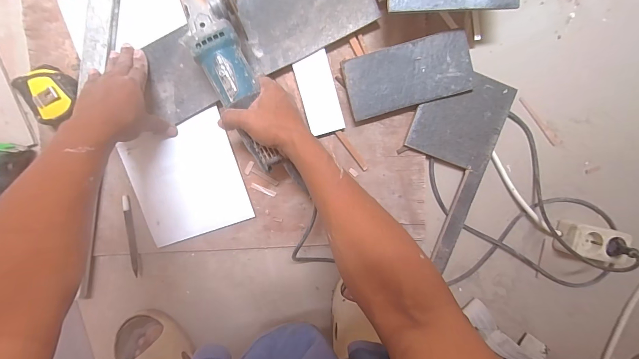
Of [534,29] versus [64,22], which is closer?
[64,22]

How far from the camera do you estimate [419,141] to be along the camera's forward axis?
0.500m

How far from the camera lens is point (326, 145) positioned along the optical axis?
0.512m

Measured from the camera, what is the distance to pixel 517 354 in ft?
1.826

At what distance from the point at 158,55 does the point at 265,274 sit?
0.387 metres

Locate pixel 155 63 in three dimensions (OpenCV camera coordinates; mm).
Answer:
(-244, -174, 454)

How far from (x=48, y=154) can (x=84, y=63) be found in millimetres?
213

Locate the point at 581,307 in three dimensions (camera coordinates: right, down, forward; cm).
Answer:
(51.4, 25.1, 59.7)

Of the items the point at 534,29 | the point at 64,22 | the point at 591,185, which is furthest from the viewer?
the point at 591,185

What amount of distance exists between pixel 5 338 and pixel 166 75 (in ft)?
1.207

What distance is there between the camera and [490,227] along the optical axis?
0.552 m

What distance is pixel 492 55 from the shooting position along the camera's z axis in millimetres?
516

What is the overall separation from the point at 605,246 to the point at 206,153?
2.302 feet

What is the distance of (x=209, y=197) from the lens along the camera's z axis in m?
0.490

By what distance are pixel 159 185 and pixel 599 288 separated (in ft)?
2.710

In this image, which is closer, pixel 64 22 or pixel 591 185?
pixel 64 22

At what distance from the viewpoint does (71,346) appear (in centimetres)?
48.5

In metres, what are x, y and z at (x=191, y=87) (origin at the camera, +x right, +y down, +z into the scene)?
(-0.195, -0.141, 0.464)

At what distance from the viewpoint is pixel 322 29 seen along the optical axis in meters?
0.461

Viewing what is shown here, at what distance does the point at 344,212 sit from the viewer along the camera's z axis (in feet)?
1.068

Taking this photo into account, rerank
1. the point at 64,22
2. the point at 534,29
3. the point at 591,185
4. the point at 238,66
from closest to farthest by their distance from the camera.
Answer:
1. the point at 238,66
2. the point at 64,22
3. the point at 534,29
4. the point at 591,185

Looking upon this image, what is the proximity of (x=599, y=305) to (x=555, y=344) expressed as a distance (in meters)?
0.111

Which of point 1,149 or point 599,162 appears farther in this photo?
point 599,162
